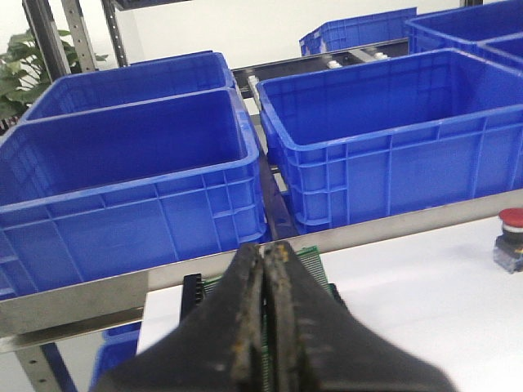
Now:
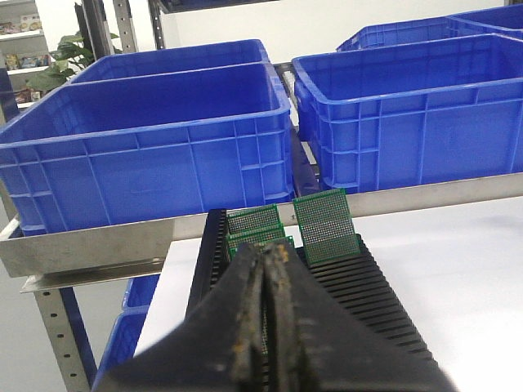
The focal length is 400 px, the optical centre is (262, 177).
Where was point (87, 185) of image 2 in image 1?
[54, 246]
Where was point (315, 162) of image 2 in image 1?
[286, 190]
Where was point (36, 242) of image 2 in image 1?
[6, 306]
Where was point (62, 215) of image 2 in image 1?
[31, 277]
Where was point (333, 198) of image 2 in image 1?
[307, 257]
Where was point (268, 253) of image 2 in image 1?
on the gripper
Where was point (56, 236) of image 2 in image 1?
[27, 298]
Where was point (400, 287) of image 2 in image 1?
hidden
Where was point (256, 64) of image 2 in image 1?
[219, 90]
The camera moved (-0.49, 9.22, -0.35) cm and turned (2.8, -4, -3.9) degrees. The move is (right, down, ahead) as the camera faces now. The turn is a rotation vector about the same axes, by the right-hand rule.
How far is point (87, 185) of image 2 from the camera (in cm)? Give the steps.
Same point in image 1: (54, 246)
Lens distortion: small
With the camera's turn undone = (54, 246) rotated by (-2.8, 4, 3.9) degrees = (82, 251)
Disparity in y = 251 − 185 = 66 px
Pixels from centre = 251 − 177 = 74 px
Depth = (focal length × move down − pixels from centre × move ahead) / disparity = (400 × 9.22 − 74 × (-0.35)) / 66 = (3688 − (-25.9)) / 66 = 3713.9 / 66 = 56.3 cm
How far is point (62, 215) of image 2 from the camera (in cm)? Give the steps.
Same point in image 1: (31, 277)
Lens distortion: small
With the camera's turn undone = (31, 277) rotated by (-2.8, 4, 3.9) degrees = (58, 279)
Disparity in y = 279 − 215 = 64 px
Pixels from centre = 279 − 177 = 102 px
Depth = (focal length × move down − pixels from centre × move ahead) / disparity = (400 × 9.22 − 102 × (-0.35)) / 64 = (3688 − (-35.7)) / 64 = 3723.7 / 64 = 58.2 cm
